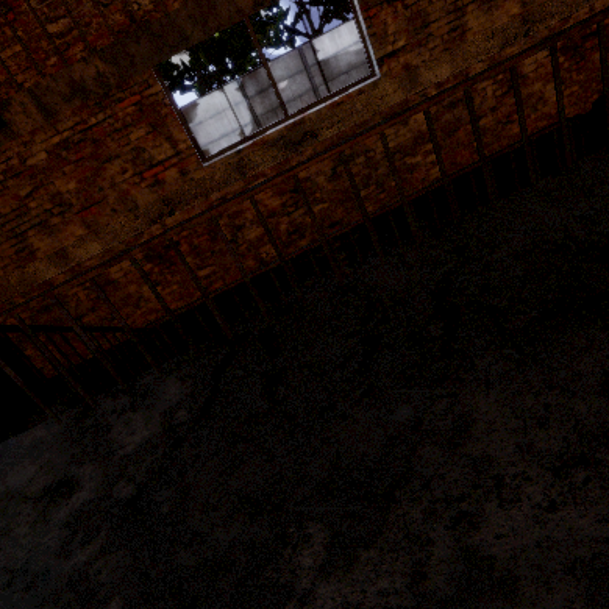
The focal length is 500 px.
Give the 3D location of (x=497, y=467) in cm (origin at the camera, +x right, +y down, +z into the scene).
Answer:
(68, 57, 182)

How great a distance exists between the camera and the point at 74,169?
624 cm

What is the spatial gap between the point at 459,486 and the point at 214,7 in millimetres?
4411

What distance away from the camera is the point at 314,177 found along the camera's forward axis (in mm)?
7003

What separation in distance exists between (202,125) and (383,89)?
54.6 ft

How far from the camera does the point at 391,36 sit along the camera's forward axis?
20.8 ft

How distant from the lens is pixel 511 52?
678cm

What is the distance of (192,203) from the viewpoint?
22.3ft

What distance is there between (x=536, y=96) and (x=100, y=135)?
597cm

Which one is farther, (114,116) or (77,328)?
(114,116)

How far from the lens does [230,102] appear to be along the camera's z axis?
2132 centimetres

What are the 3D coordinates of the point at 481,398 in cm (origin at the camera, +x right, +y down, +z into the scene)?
(71, 38, 208)

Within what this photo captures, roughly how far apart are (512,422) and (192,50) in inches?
1114

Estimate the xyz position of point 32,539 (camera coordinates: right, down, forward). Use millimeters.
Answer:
(-1359, 1163, 2439)

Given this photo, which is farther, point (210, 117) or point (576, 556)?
point (210, 117)

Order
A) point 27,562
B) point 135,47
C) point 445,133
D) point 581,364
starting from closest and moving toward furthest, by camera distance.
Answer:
point 581,364, point 27,562, point 135,47, point 445,133

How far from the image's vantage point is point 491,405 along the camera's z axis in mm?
2036

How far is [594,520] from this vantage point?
157 centimetres

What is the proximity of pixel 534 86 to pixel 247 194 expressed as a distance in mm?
6133

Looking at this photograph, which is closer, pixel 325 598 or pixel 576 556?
pixel 576 556

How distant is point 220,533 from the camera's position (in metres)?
2.05

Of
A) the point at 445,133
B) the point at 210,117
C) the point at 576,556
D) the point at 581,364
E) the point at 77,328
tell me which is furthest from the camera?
the point at 210,117

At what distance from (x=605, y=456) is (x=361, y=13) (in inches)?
238
